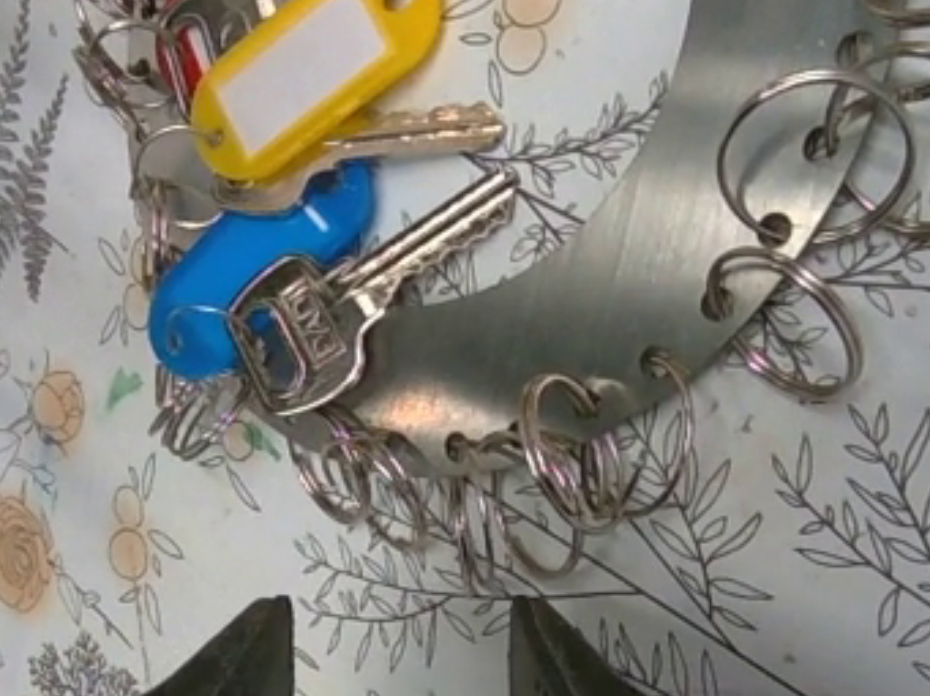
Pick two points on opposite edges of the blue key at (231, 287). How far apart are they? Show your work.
Physical span ≈ 4.8 cm
Endpoints: (160, 359), (356, 162)
Span in the image = sqrt((356 - 160)^2 + (359 - 162)^2) = 278 px
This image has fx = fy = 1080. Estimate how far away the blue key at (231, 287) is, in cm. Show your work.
Distance = focal length * physical span / span in the image = 1080 * 4.8 / 278 = 18.6 cm
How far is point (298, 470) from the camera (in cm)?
19.2
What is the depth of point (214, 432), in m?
0.21
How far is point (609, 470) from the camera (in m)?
0.16
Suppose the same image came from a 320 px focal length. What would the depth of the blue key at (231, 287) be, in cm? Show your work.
Distance = focal length * physical span / span in the image = 320 * 4.8 / 278 = 5.5 cm
